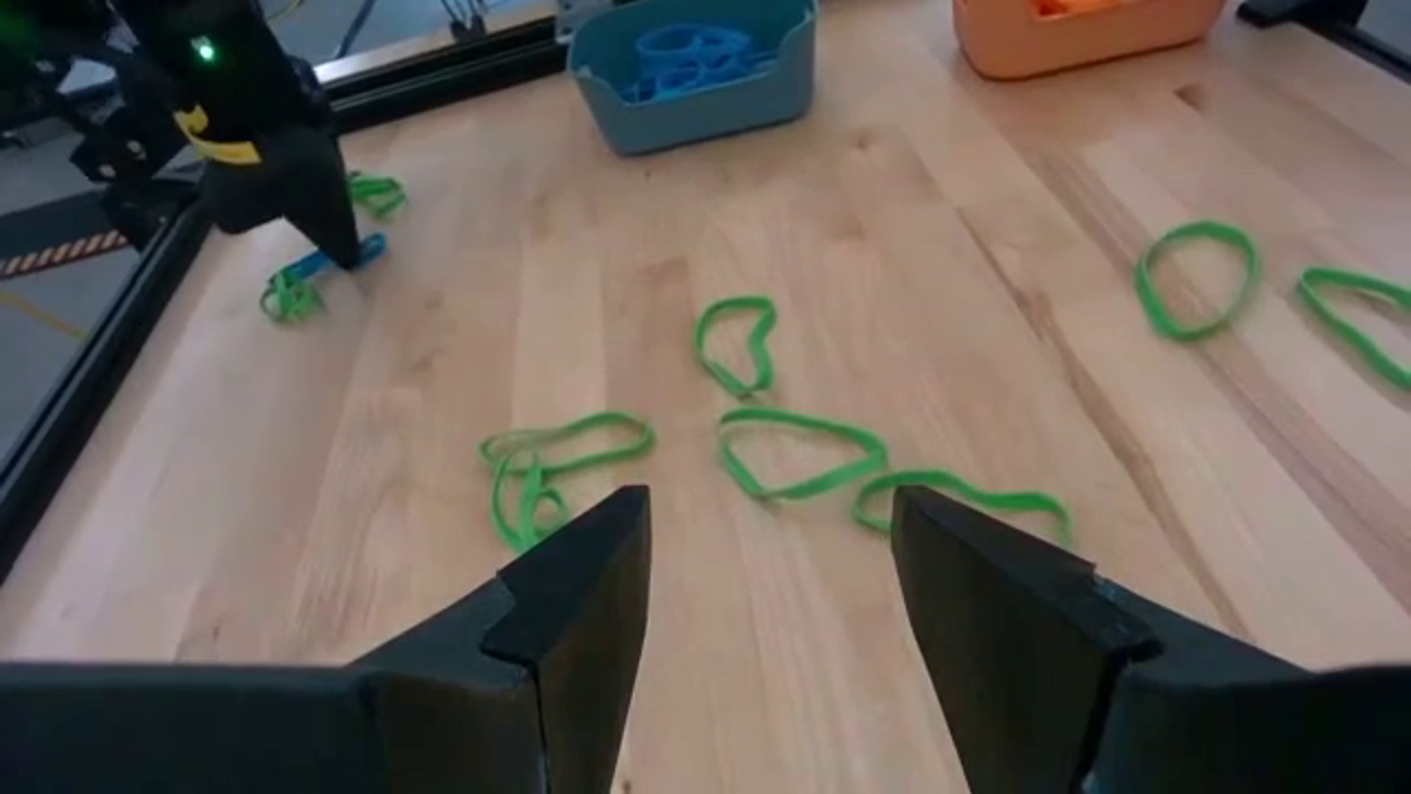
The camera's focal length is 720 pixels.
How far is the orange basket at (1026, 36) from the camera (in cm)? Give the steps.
Real size ≈ 13.0 cm
Opposite edges: (960, 39), (1193, 39)
Size in the image = 1193 − 960 = 233 px
Depth = focal length × real size ÷ size in the image = 720 × 13.0 ÷ 233 = 40.2 cm
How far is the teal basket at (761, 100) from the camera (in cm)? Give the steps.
Real size ≈ 14.3 cm
Opposite edges: (574, 77), (812, 77)
Size in the image = 812 − 574 = 238 px
Depth = focal length × real size ÷ size in the image = 720 × 14.3 ÷ 238 = 43.3 cm
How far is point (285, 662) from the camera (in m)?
0.27
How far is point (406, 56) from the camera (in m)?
0.63
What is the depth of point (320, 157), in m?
0.35
